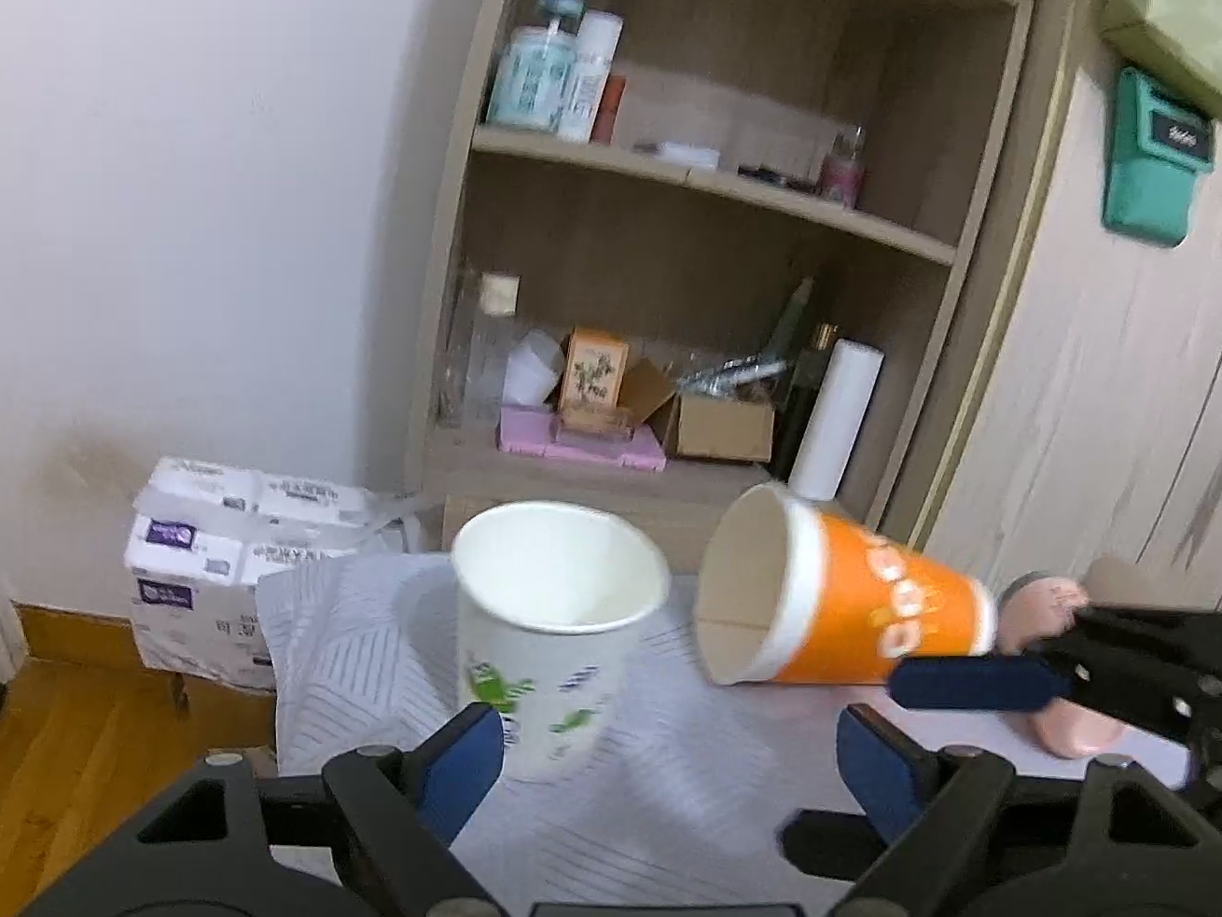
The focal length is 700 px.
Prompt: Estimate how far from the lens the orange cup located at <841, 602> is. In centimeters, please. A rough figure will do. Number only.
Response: 28

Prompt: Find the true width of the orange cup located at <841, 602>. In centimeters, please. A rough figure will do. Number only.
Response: 8

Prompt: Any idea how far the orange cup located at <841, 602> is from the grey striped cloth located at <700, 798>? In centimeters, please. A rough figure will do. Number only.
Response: 10

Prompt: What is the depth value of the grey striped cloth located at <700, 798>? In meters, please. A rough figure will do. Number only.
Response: 0.25

